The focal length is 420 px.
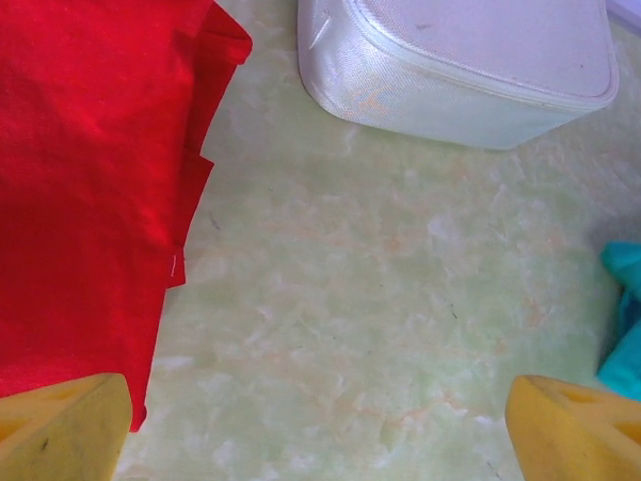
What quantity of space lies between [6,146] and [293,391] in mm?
199

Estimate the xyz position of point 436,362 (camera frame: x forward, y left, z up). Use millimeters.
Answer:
(309, -85, -89)

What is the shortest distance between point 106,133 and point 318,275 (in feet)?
0.520

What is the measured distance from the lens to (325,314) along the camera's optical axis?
282 millimetres

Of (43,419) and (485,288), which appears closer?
(43,419)

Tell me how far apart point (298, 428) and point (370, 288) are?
0.104m

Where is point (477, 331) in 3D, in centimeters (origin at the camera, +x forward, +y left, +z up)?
(32.9, -12.2, -7.1)

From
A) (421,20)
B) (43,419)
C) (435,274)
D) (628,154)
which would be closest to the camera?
(43,419)

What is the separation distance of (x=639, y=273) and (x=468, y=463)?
0.765ft

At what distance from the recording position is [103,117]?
168 millimetres

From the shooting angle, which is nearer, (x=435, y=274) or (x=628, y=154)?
(x=435, y=274)

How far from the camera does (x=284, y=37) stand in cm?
30.8

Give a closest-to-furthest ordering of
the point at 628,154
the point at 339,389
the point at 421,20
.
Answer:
the point at 421,20, the point at 339,389, the point at 628,154

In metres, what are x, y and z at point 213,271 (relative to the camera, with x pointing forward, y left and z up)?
(0.258, 0.066, -0.019)

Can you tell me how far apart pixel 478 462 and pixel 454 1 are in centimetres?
31.6

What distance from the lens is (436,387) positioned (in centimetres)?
30.5

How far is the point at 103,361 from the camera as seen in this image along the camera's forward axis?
0.171m

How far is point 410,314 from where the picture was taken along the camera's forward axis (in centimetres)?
30.8

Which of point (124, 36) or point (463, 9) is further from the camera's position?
point (463, 9)

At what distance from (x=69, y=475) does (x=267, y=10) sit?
1.033 feet

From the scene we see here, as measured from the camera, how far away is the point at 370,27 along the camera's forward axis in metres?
0.229

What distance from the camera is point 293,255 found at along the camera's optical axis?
28.0 cm

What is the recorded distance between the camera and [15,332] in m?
0.155
